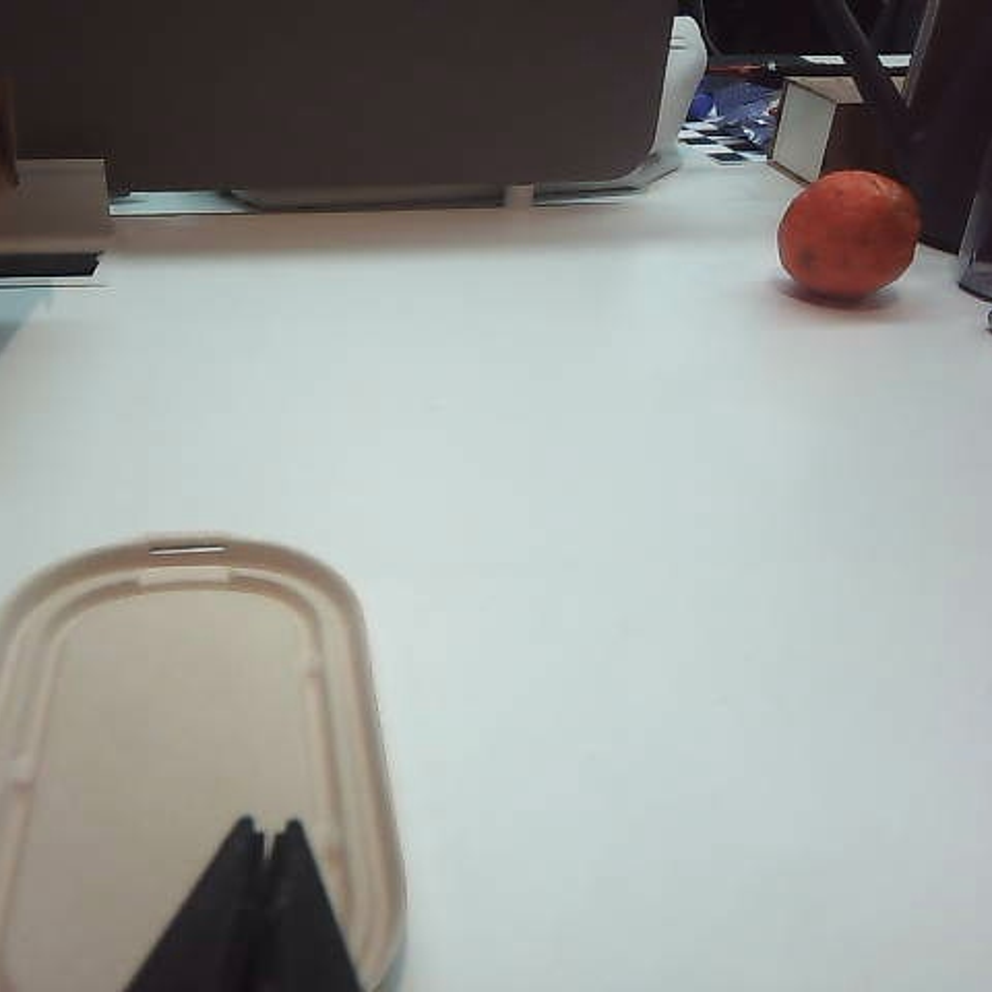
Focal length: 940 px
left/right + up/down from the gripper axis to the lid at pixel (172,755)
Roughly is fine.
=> Left: 5 centimeters, down: 13 centimeters.
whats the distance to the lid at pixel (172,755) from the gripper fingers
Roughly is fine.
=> Approximately 20 centimeters.
